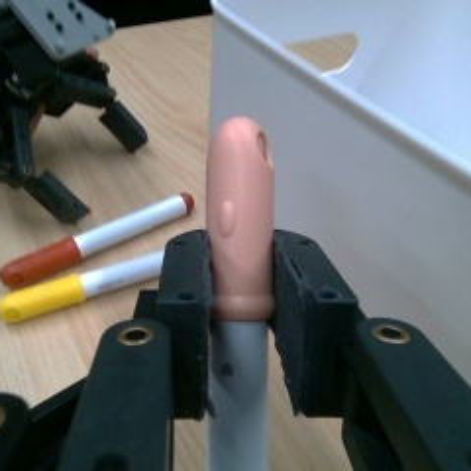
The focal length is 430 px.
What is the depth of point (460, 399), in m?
0.056
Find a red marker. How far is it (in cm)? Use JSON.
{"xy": [67, 252], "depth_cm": 26.0}
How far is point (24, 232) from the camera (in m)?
0.290
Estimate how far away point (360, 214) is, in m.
0.149
